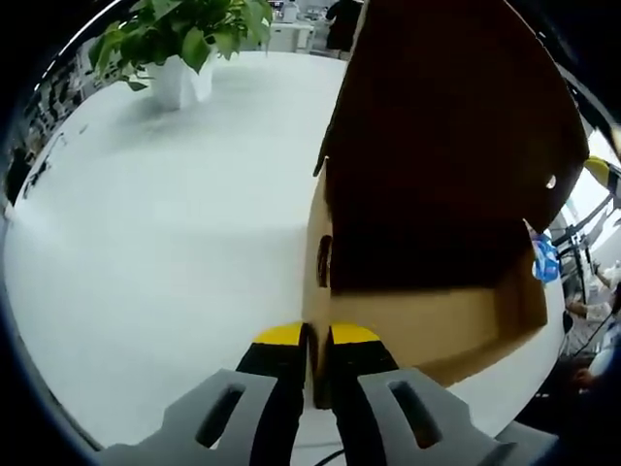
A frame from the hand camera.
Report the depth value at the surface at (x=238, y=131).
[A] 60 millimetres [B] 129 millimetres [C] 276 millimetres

C

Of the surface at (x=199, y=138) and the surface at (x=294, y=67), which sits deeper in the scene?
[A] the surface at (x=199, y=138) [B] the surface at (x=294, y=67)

B

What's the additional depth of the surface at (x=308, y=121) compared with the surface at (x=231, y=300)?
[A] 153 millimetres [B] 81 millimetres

A

